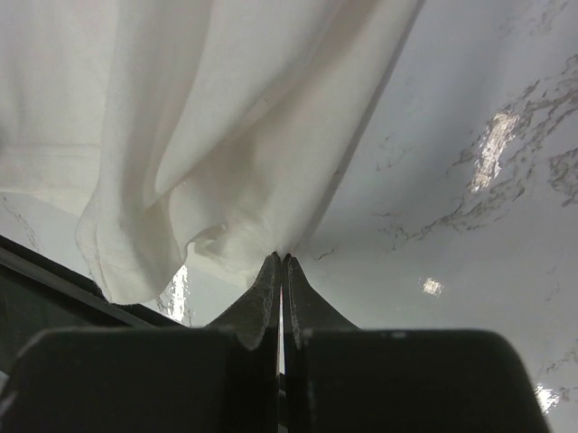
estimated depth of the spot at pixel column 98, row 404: 0.030 metres
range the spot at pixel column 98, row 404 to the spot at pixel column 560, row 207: 0.134 metres
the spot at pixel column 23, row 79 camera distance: 0.180 metres
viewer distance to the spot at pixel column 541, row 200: 0.114 metres
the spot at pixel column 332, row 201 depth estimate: 0.142 metres
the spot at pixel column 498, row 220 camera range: 0.121 metres
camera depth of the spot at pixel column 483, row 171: 0.117 metres
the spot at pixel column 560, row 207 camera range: 0.112 metres
